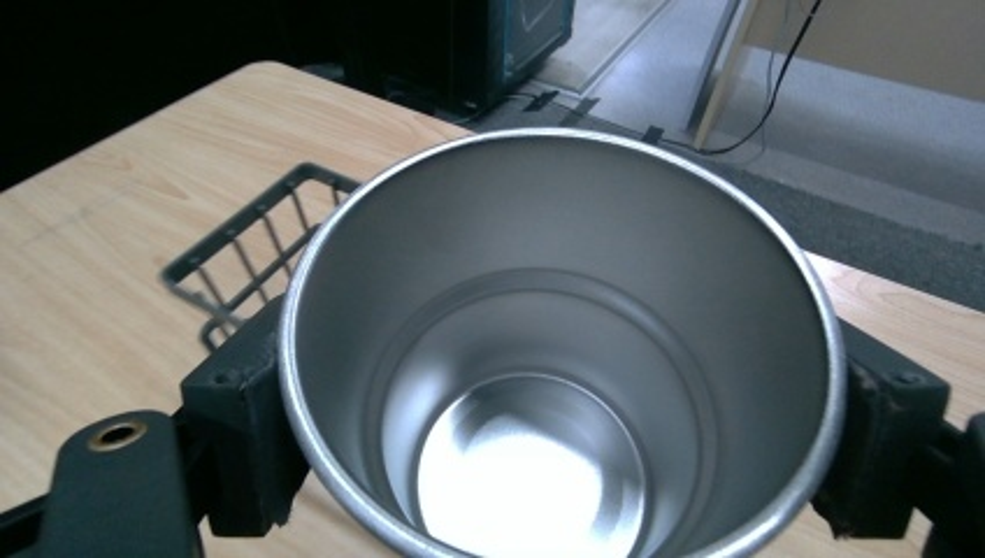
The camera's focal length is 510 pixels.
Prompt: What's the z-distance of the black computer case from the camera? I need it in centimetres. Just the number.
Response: 153.5

